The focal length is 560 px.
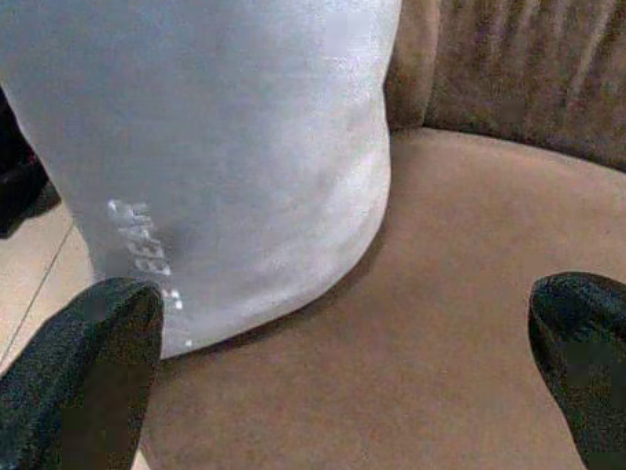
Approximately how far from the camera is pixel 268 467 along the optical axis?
376 mm

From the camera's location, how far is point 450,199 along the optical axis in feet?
1.778

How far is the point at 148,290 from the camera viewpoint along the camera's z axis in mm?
95

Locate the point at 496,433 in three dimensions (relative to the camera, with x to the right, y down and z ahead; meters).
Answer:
(0.126, 0.137, 0.382)

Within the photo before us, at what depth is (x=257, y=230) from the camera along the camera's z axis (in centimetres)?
33.7

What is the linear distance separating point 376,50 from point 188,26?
107 millimetres

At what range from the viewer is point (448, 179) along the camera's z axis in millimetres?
565

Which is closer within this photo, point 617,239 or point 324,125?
point 324,125

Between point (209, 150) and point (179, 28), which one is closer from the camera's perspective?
point (179, 28)

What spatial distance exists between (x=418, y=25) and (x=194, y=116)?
1.155ft

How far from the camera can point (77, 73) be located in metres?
0.248

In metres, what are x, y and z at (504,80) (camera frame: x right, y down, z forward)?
(0.196, -0.158, 0.576)

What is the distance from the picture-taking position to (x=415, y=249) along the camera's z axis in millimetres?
491

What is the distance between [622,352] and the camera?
0.250ft

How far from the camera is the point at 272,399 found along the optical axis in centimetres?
40.1

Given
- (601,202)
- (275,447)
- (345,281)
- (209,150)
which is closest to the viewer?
(209,150)

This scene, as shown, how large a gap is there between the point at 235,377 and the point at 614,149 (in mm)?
458

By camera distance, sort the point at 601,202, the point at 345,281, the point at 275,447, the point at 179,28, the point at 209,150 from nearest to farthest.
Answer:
1. the point at 179,28
2. the point at 209,150
3. the point at 275,447
4. the point at 345,281
5. the point at 601,202

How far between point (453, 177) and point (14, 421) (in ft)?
1.779

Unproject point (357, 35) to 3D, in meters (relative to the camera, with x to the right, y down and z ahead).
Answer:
(0.022, -0.100, 0.280)

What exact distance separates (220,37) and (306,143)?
81 mm

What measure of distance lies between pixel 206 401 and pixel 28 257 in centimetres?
67.1

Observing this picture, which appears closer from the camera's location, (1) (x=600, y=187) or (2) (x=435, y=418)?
(2) (x=435, y=418)
